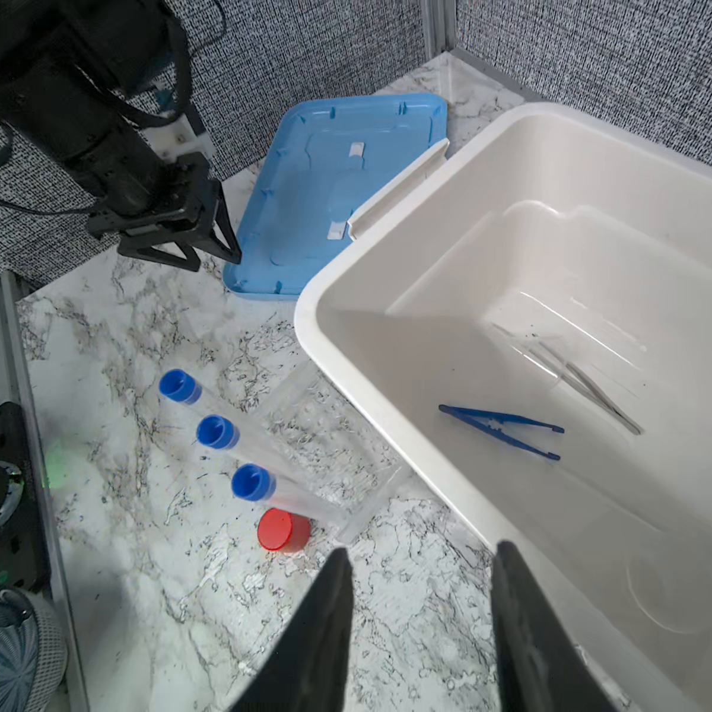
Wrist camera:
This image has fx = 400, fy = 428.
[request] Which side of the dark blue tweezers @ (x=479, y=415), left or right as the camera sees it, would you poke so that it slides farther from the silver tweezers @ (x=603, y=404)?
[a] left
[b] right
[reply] b
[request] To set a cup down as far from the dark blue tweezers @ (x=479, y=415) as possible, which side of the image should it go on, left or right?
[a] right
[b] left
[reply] b
